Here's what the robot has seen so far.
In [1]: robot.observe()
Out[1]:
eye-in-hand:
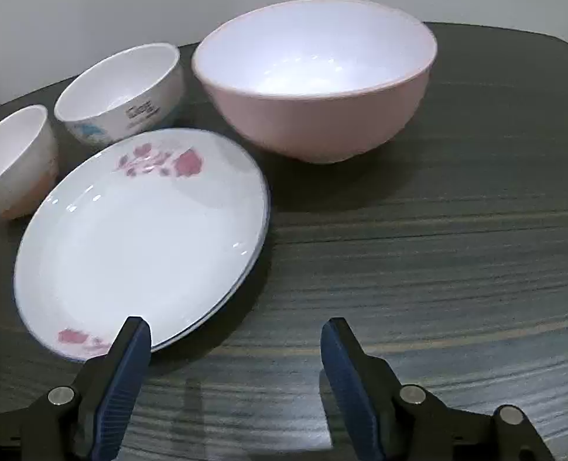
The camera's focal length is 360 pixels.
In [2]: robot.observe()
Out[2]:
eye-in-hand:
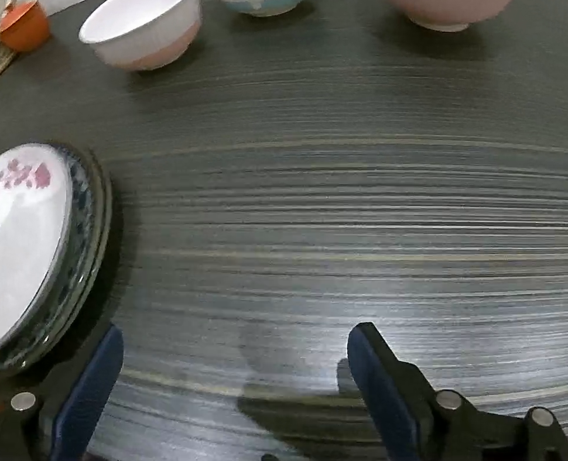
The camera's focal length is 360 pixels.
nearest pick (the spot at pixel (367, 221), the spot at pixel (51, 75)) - the spot at pixel (367, 221)
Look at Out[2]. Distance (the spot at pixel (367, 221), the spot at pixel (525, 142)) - 134 millimetres
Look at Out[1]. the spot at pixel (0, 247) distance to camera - 241 millimetres
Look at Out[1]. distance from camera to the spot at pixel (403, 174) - 228 millimetres
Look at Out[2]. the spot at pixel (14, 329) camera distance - 156 millimetres
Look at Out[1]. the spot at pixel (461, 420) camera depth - 72 millimetres
